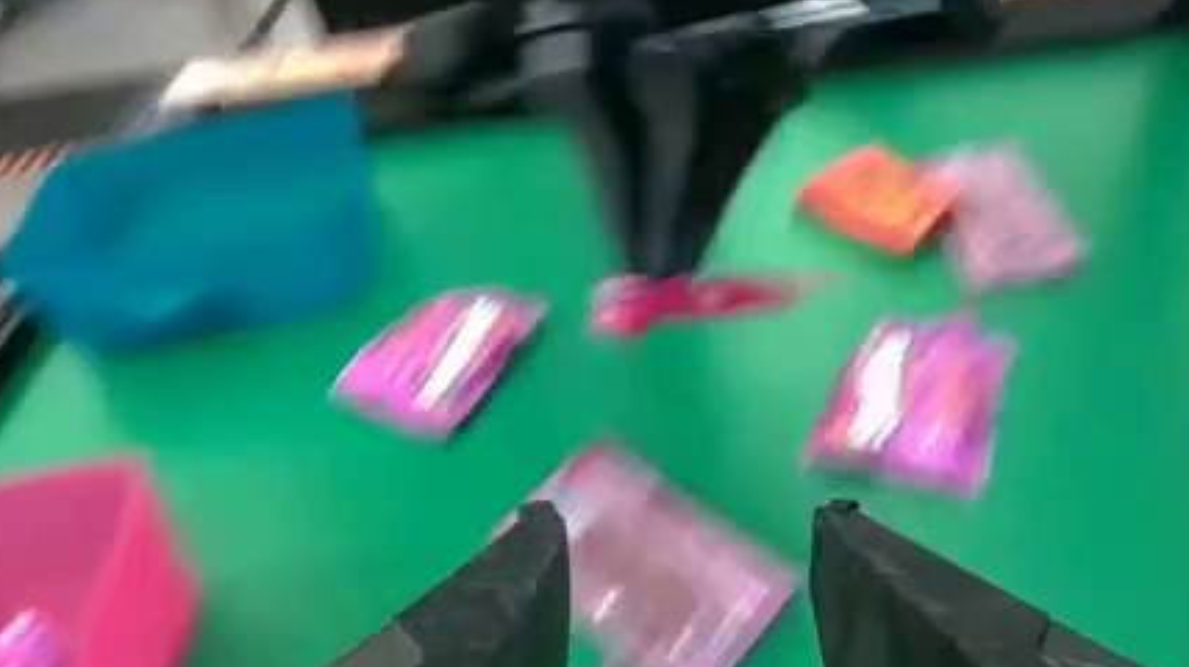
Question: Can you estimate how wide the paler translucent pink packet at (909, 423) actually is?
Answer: 64 mm

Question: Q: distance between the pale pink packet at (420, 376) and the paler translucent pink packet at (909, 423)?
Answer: 224 mm

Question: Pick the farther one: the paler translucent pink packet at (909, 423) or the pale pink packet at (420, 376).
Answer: the pale pink packet

